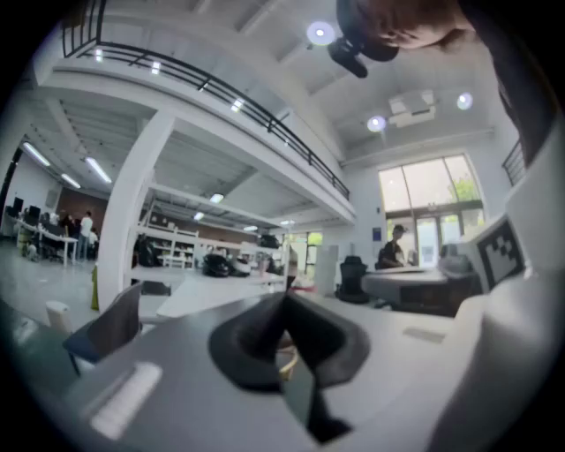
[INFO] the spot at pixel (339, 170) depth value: 177 inches
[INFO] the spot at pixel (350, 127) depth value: 150 inches
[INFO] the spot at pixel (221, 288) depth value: 39 inches
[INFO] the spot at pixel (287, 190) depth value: 115 inches
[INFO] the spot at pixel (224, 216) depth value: 73 inches
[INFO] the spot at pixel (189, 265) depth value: 170 inches
